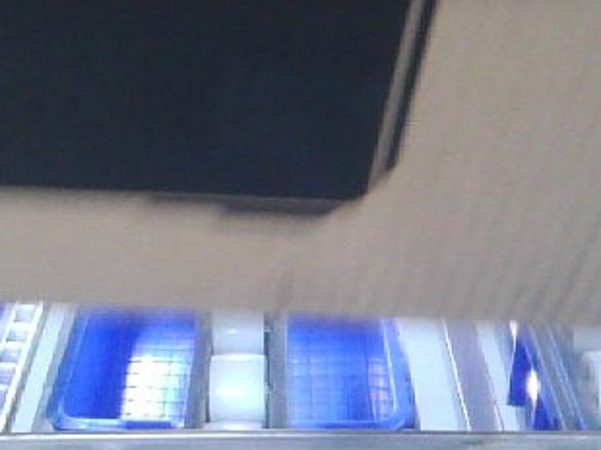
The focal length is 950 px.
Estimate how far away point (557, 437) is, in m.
0.312
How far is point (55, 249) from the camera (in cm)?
24.2
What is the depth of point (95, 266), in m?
0.247
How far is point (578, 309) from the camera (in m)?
0.261
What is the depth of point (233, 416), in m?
0.367
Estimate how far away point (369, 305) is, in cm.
25.8
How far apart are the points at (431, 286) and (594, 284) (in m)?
0.044
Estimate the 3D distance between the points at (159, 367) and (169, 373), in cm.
1.5
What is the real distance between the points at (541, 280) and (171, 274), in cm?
9.8
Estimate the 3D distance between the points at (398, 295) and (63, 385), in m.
0.683
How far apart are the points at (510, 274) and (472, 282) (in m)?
0.010
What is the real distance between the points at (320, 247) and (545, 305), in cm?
6.7
